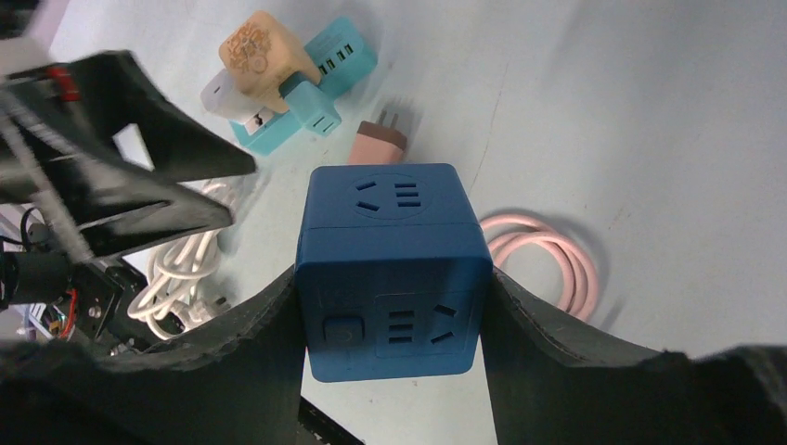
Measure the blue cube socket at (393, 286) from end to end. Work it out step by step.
Actual span ≈ 7.8 cm
Endpoints: (390, 165), (396, 376)
Apparent span = √((396 − 390)² + (376 − 165)²) = 211 px
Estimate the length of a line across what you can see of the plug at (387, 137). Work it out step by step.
Actual span ≈ 4.5 cm
Endpoints: (355, 137), (406, 137)
Apparent span = 406 − 355 = 51 px
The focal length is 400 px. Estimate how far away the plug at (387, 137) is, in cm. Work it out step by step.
Distance from the camera = focal length × actual span ÷ apparent span = 400 × 4.5 ÷ 51 = 35.3 cm
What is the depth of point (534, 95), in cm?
33.3
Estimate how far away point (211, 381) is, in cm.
6.9
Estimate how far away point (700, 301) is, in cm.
27.6
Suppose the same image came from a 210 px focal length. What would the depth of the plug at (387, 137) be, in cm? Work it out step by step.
Distance from the camera = focal length × actual span ÷ apparent span = 210 × 4.5 ÷ 51 = 18.5 cm
